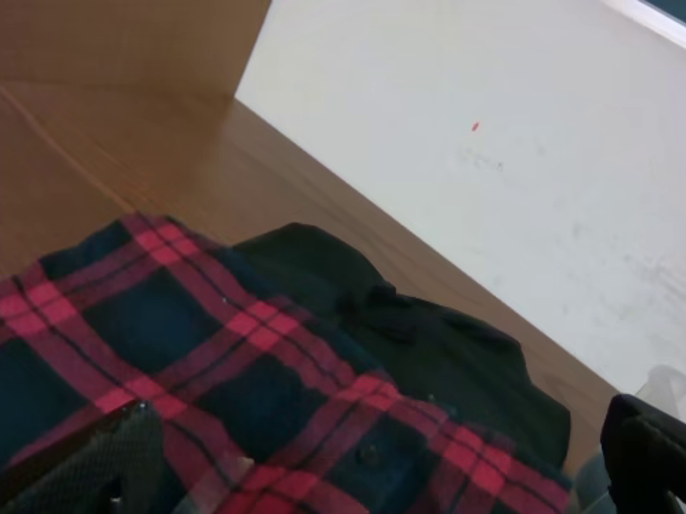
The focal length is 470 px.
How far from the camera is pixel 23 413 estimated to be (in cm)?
20.8

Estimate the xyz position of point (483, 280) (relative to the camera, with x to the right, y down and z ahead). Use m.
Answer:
(0.191, 0.032, 0.618)

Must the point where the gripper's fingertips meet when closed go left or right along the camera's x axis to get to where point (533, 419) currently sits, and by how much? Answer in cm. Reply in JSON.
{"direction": "right", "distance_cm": 15.3}

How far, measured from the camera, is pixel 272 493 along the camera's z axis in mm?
192

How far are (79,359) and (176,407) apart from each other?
0.054 metres

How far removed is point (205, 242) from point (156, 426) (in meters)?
0.221

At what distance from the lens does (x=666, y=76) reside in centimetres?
47.1

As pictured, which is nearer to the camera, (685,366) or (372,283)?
(372,283)

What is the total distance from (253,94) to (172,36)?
0.520 feet

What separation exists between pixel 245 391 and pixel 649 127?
1.667ft

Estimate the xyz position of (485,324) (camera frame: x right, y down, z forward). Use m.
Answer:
(0.142, 0.068, 0.453)

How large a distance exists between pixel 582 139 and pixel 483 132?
116mm

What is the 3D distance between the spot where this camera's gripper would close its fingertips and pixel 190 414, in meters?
0.154

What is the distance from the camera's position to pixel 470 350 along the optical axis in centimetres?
40.6

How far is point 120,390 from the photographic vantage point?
0.226m

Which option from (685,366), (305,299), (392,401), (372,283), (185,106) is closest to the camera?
(392,401)

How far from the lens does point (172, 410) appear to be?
0.224 metres

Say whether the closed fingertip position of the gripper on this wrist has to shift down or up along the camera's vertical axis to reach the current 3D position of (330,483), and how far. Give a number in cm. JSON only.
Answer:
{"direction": "down", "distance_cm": 6.2}

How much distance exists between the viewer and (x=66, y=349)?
0.235 m

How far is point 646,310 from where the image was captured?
531mm

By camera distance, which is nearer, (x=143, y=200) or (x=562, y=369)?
(x=143, y=200)

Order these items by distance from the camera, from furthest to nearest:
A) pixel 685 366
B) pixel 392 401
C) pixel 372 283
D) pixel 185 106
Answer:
pixel 185 106 > pixel 685 366 > pixel 372 283 > pixel 392 401

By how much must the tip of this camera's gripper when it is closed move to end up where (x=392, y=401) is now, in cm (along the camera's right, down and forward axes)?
(2.1, 4.3, 14.9)

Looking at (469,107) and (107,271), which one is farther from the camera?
(469,107)

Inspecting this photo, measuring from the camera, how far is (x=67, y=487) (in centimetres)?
7.0

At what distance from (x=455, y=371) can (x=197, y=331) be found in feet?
0.690

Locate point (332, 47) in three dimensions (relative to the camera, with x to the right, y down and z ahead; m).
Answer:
(-0.014, -0.289, 0.642)
